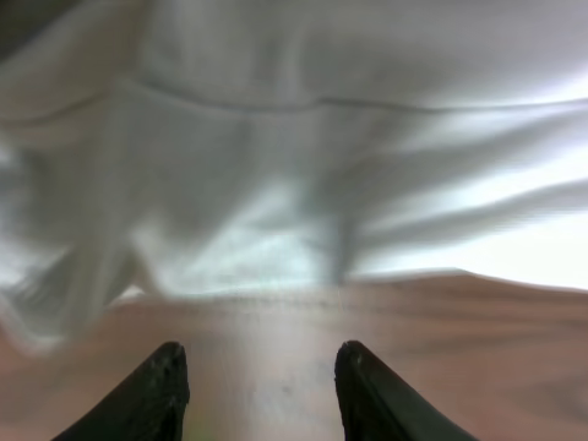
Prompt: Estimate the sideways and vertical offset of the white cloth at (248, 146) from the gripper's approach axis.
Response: 0.2 centimeters left / 5.0 centimeters up.

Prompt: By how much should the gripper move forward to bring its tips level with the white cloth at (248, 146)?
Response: 0.7 centimeters.

